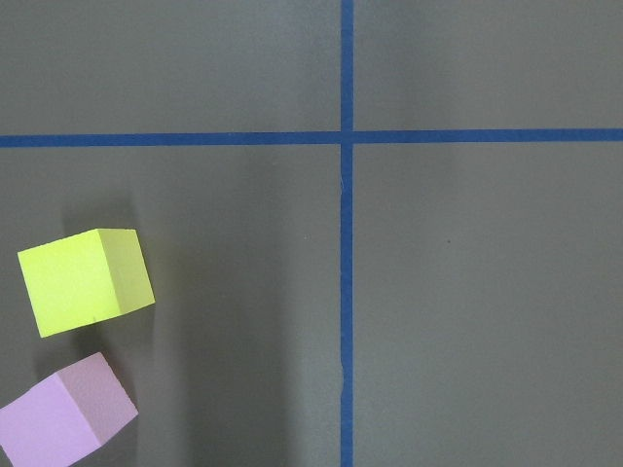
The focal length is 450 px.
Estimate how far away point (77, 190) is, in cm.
37.3
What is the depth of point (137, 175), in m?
0.37
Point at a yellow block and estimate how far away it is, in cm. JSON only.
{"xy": [86, 280], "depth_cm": 31.0}
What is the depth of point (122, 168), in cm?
37.1
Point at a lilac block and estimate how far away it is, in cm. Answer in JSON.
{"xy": [63, 413], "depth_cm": 30.9}
